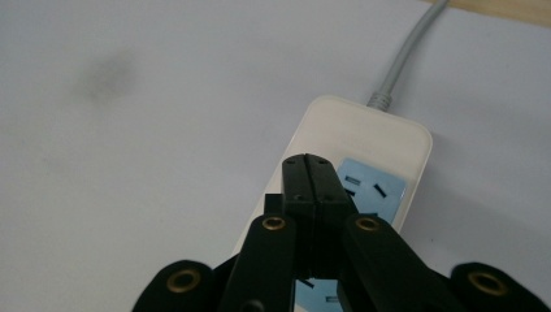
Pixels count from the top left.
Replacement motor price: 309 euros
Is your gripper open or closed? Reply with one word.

Closed

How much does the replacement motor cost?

The replacement motor costs 309 euros.

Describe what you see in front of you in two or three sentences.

A white power strip with blue socket panels lies on a pale, whitish surface, with a grey cable leading from its far end. My black gripper reaches in from the bottom of the view and hides part of the strip. There is a faint grey smudge on the surface to the left.

What's the distance from my viewpoint to the strip at (364, 138)? I need it in cm. Tell me briefly.

About 15.2 cm from the camera.

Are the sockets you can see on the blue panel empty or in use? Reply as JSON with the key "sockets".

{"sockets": "empty"}

Estimate the distance that separates the point at (446, 76) and the strip at (364, 138). I need it in cm. Tell me briefly.

Straight line: 8.5 cm.

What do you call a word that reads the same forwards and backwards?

A word that reads the same in both directions is called a palindrome.

